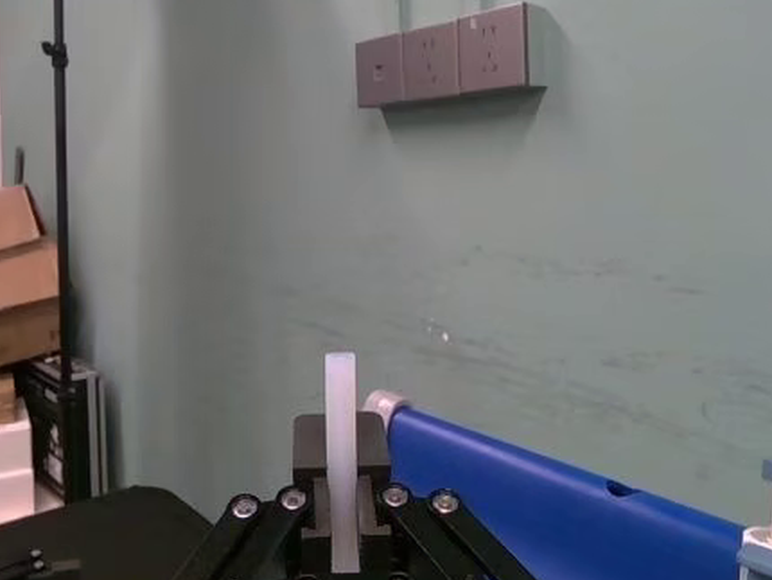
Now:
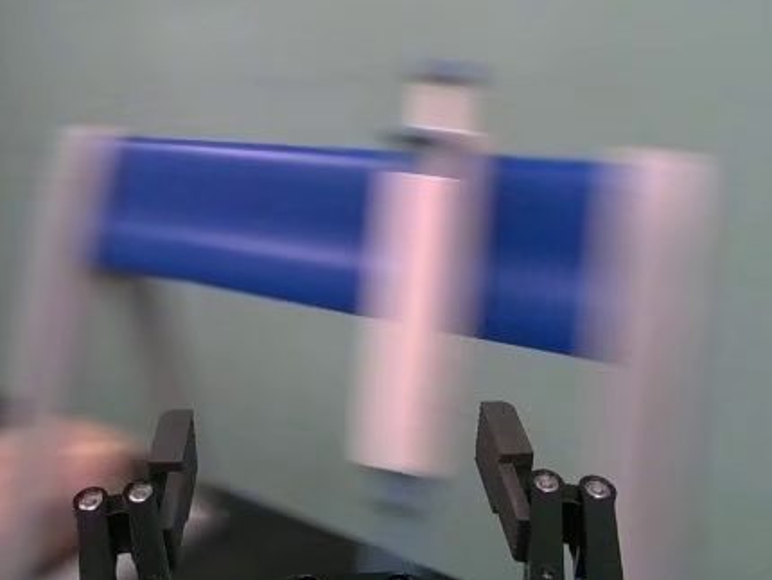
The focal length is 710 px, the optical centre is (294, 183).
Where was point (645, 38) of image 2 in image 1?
out of view
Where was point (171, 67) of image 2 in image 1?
[424, 235]
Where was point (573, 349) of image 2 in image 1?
out of view
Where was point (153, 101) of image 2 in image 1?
[405, 265]
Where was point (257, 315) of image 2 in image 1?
hidden
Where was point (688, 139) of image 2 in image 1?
out of view
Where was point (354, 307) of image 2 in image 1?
out of view
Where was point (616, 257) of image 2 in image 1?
out of view
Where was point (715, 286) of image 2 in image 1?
out of view
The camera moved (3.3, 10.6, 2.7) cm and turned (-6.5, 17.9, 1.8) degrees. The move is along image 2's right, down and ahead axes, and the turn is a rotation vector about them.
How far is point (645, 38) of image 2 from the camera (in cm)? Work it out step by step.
In image 1: out of view, so can't triangulate
Depth ≈ 56.0 cm
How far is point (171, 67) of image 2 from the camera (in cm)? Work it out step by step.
In image 1: (424, 235)
Lens distortion: small
With the camera's turn undone = (424, 235) rotated by (6.5, -17.9, -1.8) degrees = (200, 153)
Parallax in y = 153 - 67 = 86 px
Pixels from centre = 153 - 183 = -30 px
Depth = (focal length * move down - pixels from centre * move ahead) / parallax = (710 * 10.6 - (-30) * 2.7) / 86 = (7526 - (-81)) / 86 = 7607 / 86 = 88.5 cm
